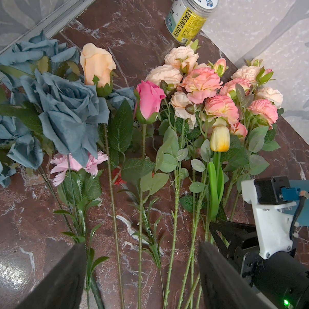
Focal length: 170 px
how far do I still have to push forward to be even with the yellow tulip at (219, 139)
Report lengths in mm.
221mm

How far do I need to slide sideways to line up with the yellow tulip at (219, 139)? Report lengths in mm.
137mm right

